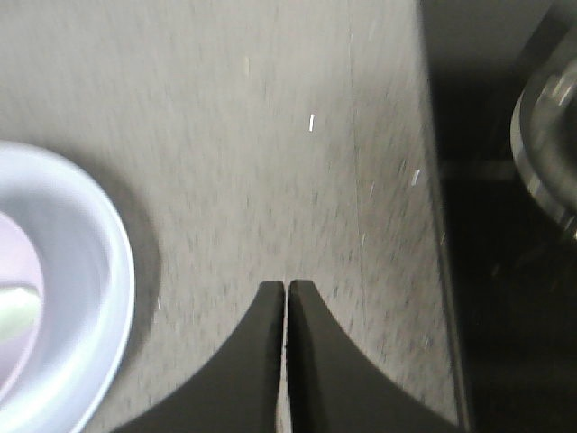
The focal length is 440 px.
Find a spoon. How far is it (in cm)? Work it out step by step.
Location: (19, 298)
Endpoints: (20, 284), (20, 334)
Size in the image = 334 - 284 = 50 px
Actual size ≈ 3.2 cm
Distance from the camera = focal length · actual size / size in the image = 440 · 3.2 / 50 = 28.2 cm
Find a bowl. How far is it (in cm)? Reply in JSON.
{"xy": [65, 212], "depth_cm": 32.0}
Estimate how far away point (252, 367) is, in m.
0.076
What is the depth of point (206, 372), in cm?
7.4
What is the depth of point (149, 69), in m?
0.385
